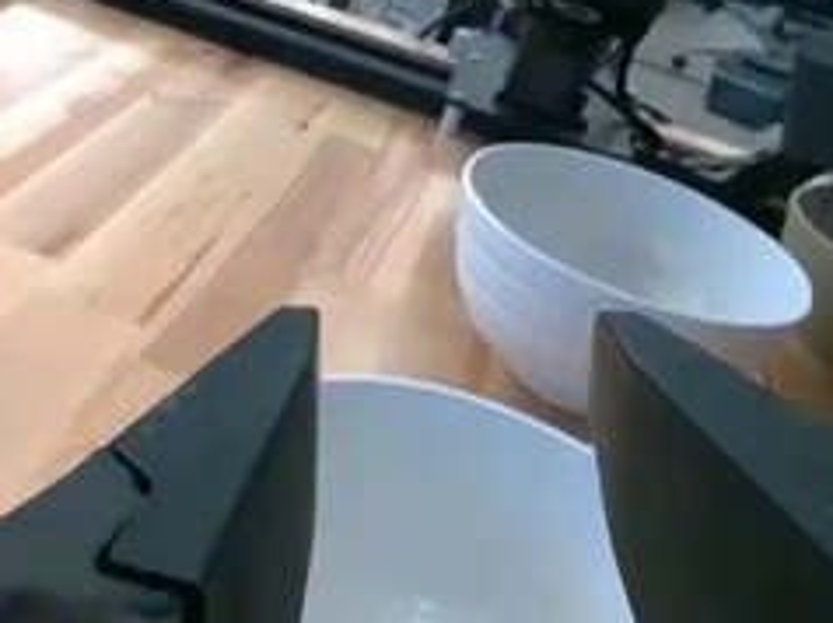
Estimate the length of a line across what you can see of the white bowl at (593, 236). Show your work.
Actual span ≈ 12.5 cm
Edge pixels: (455, 230), (767, 355)
Apparent span = √((767 − 455)² + (355 − 230)²) = 336 px
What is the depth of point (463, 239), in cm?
45.3
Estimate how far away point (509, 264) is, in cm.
42.5
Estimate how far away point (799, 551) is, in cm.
6.7
